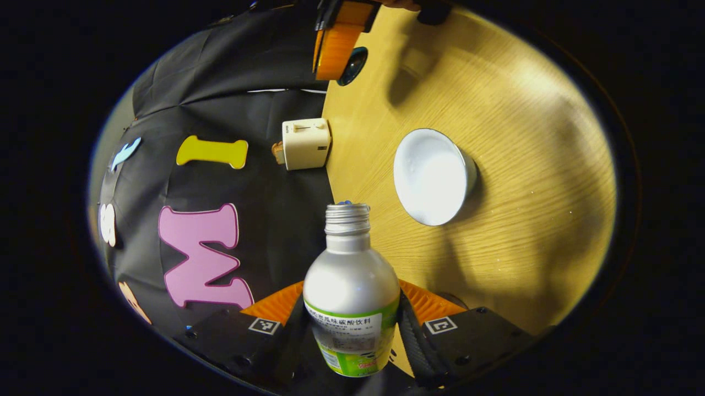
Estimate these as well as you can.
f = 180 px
In this image, the depth of pixel <289, 218> is roughly 0.532 m.
In camera coordinates, pixel <403, 326> has a depth of 0.068 m.
As far as I can tell, pixel <352, 306> is 0.070 m from the camera.
